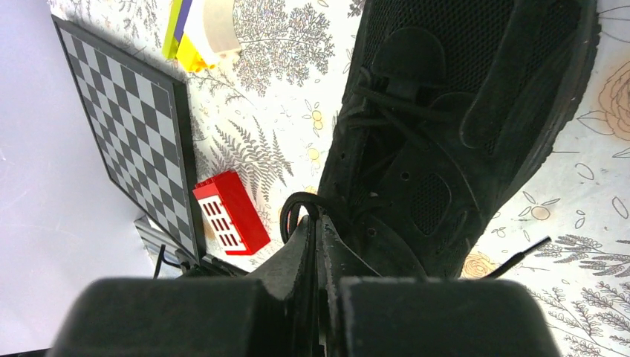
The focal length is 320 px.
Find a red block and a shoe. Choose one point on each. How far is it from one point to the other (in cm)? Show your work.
Red block: pixel (228, 210), depth ≈ 36.6 cm
Shoe: pixel (471, 68), depth ≈ 12.0 cm
Gap in the image plane ≈ 17.6 cm
Depth gap = 36.6 − 12.0 = 24.6 cm
Total distance = √(gap in the image plane² + depth gap²) = √(17.6² + 24.6²) = 30.2 cm
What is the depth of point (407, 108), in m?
0.13
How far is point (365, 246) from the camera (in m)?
0.15
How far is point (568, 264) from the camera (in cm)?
19.1
